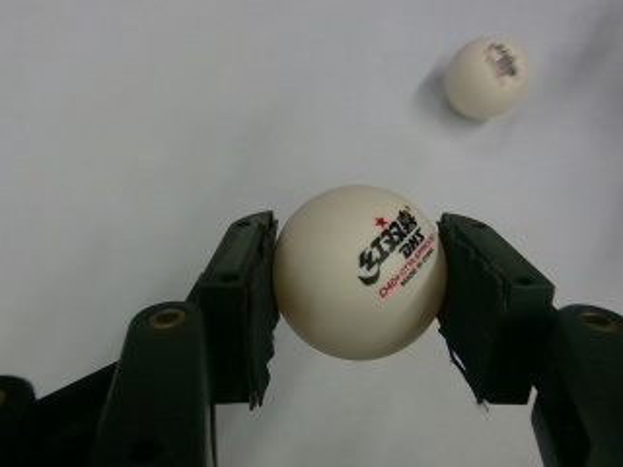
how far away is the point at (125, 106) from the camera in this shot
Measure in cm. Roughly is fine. ~22 centimeters
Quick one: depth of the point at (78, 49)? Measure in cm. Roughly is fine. ~23 centimeters
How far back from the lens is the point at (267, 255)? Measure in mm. ~92 millimeters
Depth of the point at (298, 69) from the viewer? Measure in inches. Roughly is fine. ~9 inches
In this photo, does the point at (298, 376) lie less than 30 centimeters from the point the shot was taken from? yes
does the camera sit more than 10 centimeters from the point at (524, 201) yes
